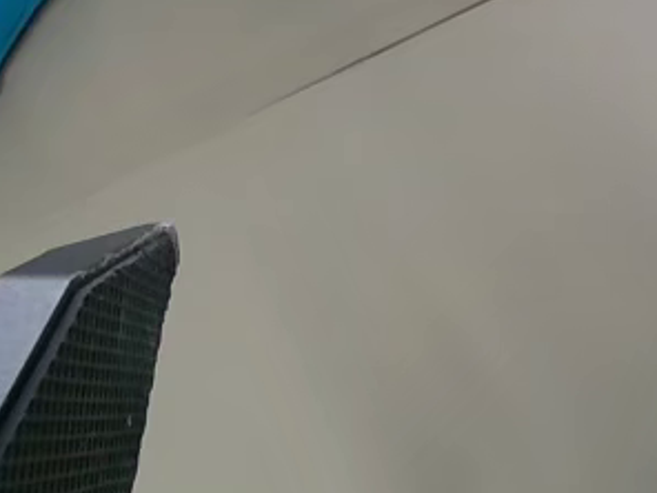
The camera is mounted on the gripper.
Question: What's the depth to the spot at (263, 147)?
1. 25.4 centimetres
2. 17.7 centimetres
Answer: 1. 25.4 centimetres

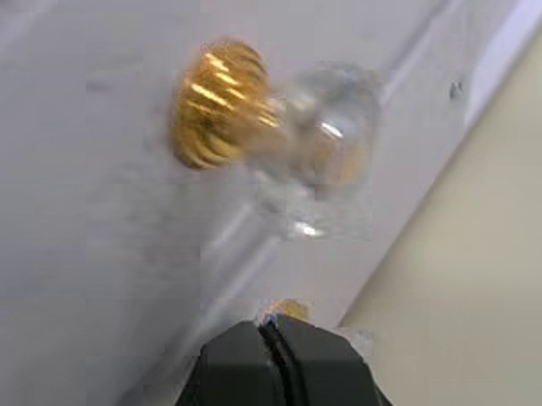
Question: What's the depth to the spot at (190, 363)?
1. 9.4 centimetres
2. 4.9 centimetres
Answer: 1. 9.4 centimetres

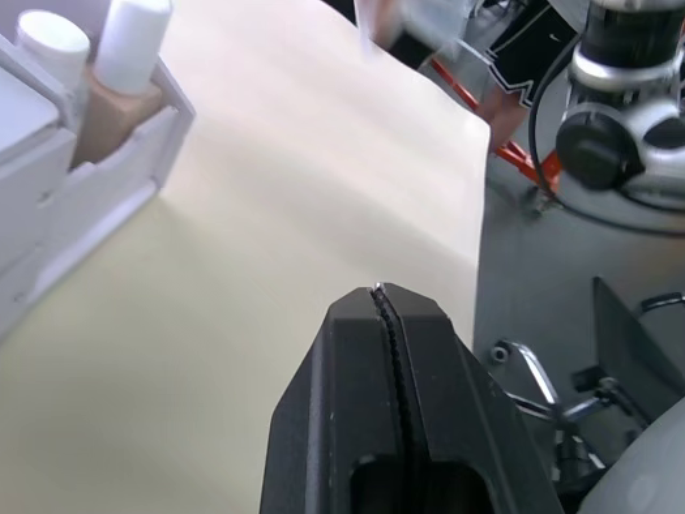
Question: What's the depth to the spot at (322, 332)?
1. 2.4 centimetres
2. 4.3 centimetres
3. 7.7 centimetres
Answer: 3. 7.7 centimetres

